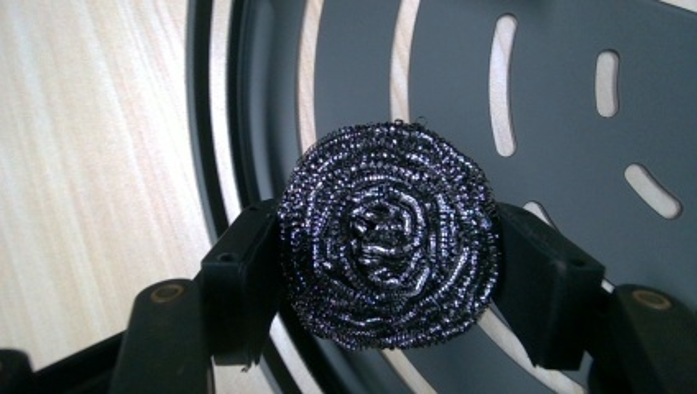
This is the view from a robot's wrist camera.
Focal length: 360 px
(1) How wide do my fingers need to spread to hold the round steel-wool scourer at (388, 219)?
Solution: approx. 50 mm
